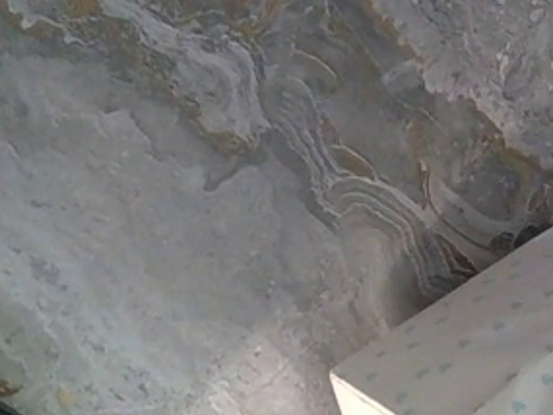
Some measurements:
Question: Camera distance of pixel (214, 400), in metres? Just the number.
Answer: 0.214

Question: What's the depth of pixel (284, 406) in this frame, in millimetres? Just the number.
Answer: 224

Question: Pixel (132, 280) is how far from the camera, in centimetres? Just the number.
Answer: 19.8

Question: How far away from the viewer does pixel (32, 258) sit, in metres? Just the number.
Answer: 0.187

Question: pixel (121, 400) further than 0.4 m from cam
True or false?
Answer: False.

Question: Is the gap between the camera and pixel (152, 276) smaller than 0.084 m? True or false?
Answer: False.

